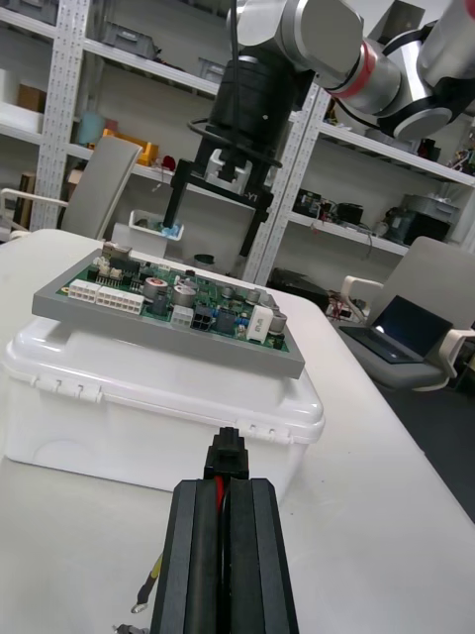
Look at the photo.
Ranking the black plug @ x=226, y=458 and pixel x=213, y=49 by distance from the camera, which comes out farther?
pixel x=213, y=49

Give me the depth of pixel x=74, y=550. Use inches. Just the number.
10.1

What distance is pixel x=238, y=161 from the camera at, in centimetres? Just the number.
40.1

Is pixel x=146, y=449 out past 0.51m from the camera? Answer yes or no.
No.

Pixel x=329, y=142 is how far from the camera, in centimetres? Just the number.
274.4

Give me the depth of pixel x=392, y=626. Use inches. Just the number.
10.8

